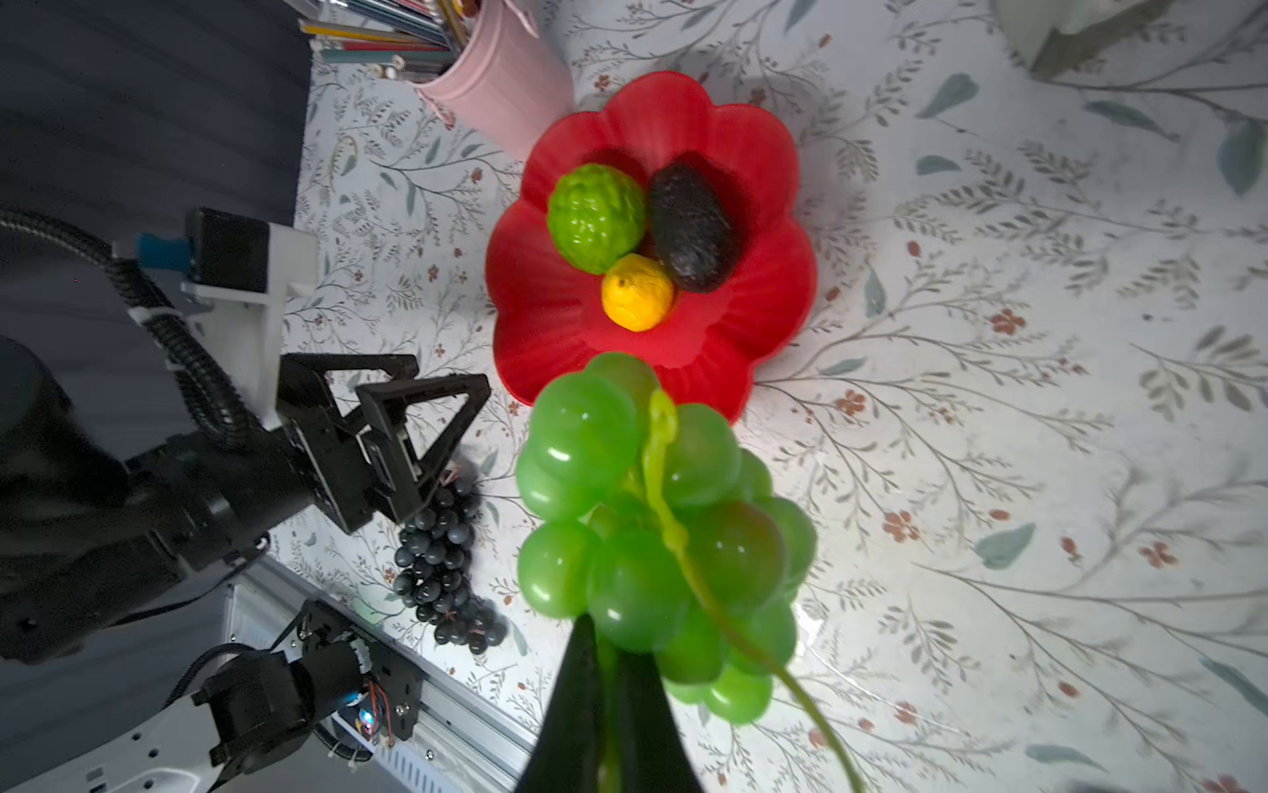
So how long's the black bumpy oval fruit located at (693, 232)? 0.085 metres
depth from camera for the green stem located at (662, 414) 0.085 metres
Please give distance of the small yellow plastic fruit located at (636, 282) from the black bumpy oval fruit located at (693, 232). 0.048 metres
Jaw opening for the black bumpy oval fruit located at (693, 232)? 0.048 metres
